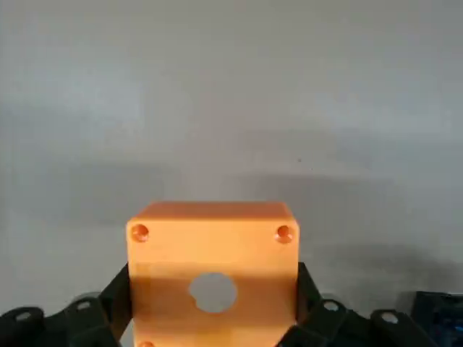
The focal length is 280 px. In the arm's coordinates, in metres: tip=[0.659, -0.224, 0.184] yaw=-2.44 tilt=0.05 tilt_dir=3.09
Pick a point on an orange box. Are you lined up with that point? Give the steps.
Orange box: at (179, 241)
Where the gripper would land: (222, 194)
Error right in the image ≈ -0.016 m
Error up in the image ≈ 0.028 m, ignoring height (the point only appears below the landing spot because of the viewpoint)
Image right, in the arm's axes = (cos(yaw), sin(yaw)) = (cos(-2.44), sin(-2.44)) = (-0.764, -0.645)
Image up, in the arm's axes = (-sin(yaw), cos(yaw)) = (0.645, -0.764)
Move = error right × image right + error up × image up = -0.016 × (-0.764, -0.645) + 0.028 × (0.645, -0.764) = (0.030, -0.011) m
New position = tip + move = (0.659, -0.224) + (0.030, -0.011) = (0.689, -0.235) m
Length of the move = √(0.030² + (-0.011)²) = 0.032 m
Lined up (within 0.02 m)? 0.032 ≥ 0.02, so no
